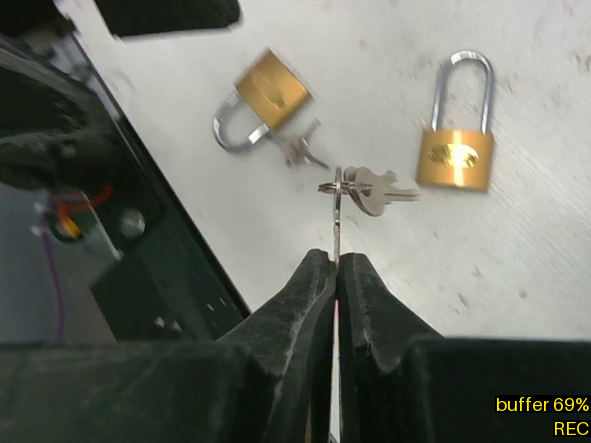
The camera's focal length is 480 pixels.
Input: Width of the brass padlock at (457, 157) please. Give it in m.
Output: 0.048
